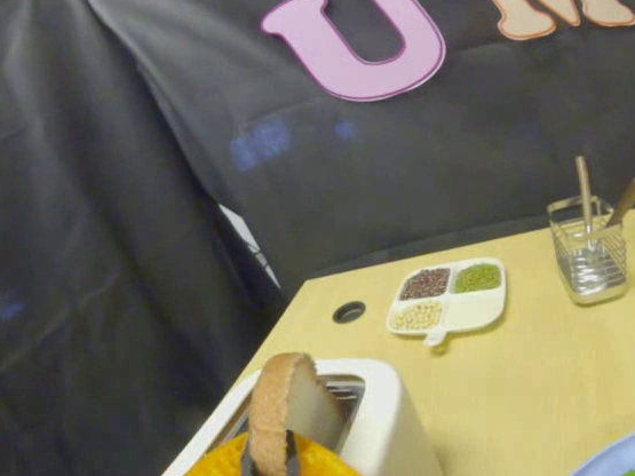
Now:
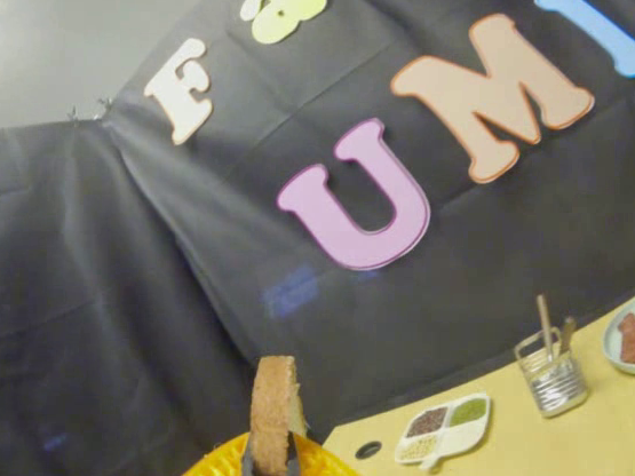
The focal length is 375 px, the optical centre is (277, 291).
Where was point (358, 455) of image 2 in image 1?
[336, 321]
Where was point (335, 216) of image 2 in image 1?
[331, 42]
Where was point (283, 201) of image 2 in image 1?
[268, 24]
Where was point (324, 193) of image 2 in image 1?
[320, 19]
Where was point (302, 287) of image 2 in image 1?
[281, 113]
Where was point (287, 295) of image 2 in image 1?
[262, 120]
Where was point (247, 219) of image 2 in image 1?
[224, 40]
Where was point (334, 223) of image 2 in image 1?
[328, 49]
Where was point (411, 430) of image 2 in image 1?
[405, 291]
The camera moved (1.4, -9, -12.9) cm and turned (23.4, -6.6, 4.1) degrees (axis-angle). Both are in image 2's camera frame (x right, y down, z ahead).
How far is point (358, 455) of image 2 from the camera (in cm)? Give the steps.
Same point in image 1: (336, 321)
Lens distortion: too large to triangulate
Estimated depth ≈ 66.3 cm
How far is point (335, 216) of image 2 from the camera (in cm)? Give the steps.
Same point in image 1: (331, 42)
Lens distortion: too large to triangulate
Estimated depth ≈ 85.0 cm
